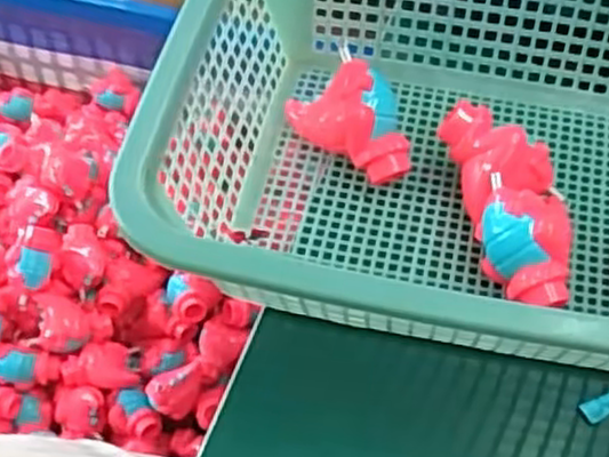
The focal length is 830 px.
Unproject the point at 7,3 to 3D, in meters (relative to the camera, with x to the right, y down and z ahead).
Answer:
(-0.364, -0.274, 1.113)

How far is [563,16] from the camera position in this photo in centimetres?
50.8

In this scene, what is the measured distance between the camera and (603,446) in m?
0.393

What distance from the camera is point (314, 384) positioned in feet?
1.391

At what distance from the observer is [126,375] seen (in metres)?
0.858

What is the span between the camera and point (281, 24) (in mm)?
536

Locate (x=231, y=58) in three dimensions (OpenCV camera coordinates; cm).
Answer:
(-3.9, -9.2, 47.8)

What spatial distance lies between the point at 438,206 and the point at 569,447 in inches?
6.41

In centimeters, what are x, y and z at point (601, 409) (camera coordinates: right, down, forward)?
(15.0, 9.1, 40.1)

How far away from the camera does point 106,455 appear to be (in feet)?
1.591

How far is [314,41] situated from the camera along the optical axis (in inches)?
21.58

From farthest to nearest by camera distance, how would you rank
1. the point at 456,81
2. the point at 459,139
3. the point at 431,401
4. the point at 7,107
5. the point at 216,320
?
the point at 7,107, the point at 216,320, the point at 456,81, the point at 459,139, the point at 431,401

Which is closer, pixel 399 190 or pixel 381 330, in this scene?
pixel 381 330

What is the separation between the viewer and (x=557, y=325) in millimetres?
331

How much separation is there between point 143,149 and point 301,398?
143 mm

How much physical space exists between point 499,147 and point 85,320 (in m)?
0.536

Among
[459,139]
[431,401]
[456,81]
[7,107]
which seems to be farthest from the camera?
[7,107]

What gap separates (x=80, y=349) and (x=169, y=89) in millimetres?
497

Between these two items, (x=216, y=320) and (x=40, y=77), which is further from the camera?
(x=40, y=77)

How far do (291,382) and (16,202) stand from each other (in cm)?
57.8

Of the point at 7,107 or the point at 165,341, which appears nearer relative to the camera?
the point at 165,341

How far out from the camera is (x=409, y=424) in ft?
1.358

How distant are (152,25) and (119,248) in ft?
1.035
